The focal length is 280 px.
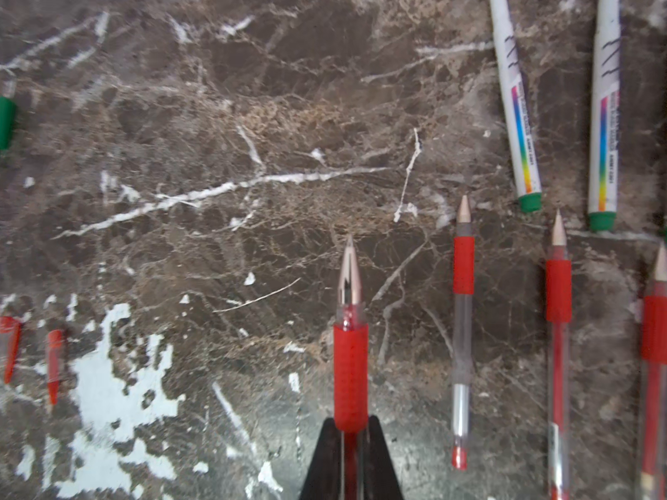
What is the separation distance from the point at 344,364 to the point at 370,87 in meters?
0.165

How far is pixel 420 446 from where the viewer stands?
15.5 cm

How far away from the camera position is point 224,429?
188mm

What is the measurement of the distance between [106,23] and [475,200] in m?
0.328

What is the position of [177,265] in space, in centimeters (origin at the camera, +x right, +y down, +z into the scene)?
(-11.2, 1.1, 20.9)

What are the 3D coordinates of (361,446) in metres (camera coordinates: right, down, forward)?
(0.007, 0.047, 0.071)

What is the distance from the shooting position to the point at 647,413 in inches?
4.88

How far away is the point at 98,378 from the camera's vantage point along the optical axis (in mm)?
219

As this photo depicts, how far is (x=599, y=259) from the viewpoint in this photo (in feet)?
0.456

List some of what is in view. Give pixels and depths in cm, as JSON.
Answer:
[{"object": "red-grip pen", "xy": [350, 346], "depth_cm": 7.9}]

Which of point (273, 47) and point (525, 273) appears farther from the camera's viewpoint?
point (273, 47)

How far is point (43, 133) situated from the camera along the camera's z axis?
0.848 feet

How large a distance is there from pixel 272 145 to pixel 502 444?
0.217 metres

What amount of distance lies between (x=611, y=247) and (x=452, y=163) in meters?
0.090

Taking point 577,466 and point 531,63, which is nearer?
point 577,466

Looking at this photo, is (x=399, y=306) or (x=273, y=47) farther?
(x=273, y=47)

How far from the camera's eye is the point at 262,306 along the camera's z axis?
0.615 feet

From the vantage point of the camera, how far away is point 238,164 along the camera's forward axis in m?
0.202
